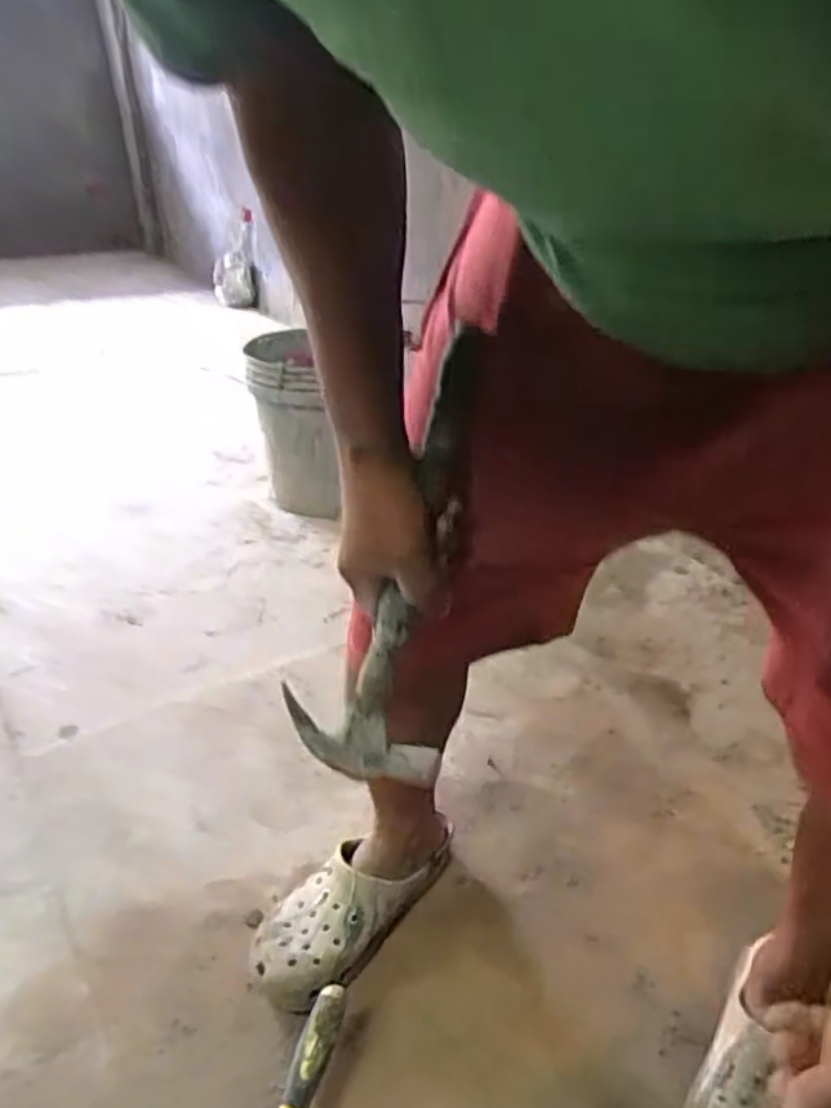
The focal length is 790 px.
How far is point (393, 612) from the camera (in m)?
0.568
